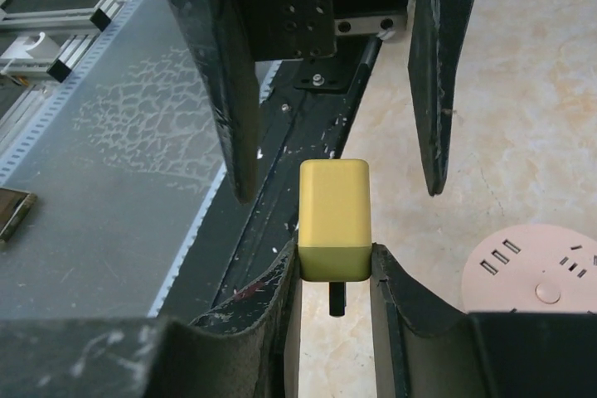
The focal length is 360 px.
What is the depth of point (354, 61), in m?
0.419
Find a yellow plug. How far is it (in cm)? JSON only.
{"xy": [335, 196], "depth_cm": 12.6}
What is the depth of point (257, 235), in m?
0.350
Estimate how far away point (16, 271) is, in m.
0.409
